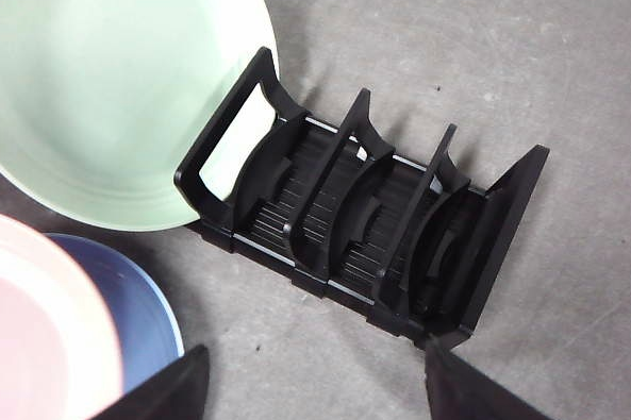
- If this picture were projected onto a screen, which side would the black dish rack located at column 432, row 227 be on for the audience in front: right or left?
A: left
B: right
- B: right
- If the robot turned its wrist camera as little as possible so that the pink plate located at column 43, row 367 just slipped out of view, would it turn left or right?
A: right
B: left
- A: right
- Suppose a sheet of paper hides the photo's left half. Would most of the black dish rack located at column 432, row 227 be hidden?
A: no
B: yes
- A: no
